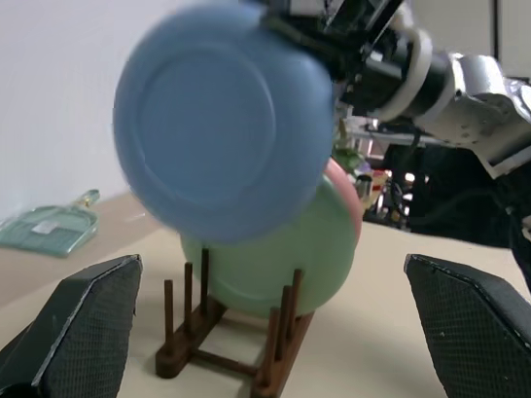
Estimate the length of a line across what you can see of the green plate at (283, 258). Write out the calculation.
True size: about 17.2 cm
Edge pixels: (209, 289), (354, 229)
Size in the image = sqrt((354 - 209)^2 + (289 - 229)^2) = 157 px
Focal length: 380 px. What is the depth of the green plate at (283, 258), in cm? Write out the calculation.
Distance = focal length * true size / size in the image = 380 * 17.2 / 157 = 41.6 cm
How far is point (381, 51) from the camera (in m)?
0.25
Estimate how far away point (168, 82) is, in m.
0.22
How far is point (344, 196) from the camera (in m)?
0.36
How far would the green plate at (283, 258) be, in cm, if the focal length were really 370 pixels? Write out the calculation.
Distance = focal length * true size / size in the image = 370 * 17.2 / 157 = 40.5 cm
